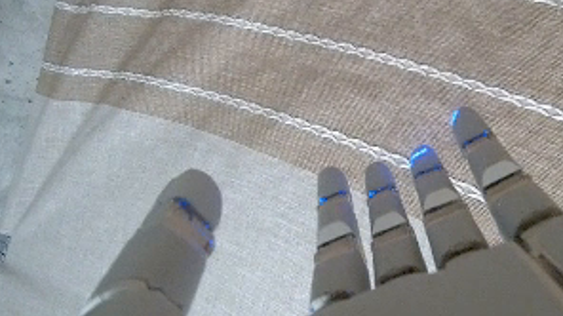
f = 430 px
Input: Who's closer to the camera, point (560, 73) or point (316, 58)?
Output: point (560, 73)
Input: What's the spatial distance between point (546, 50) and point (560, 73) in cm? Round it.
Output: 3
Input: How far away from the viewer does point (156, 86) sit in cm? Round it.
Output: 76
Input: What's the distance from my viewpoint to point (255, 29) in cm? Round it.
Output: 65
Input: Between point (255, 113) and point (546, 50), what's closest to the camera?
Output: point (546, 50)
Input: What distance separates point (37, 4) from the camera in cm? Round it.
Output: 97
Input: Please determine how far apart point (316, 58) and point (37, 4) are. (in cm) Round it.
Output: 65
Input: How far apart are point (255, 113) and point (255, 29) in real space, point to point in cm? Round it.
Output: 11
